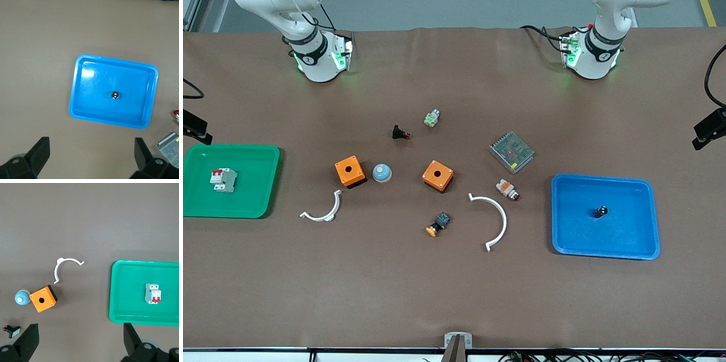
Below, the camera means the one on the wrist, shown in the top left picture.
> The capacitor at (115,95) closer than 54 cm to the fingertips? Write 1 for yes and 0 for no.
1
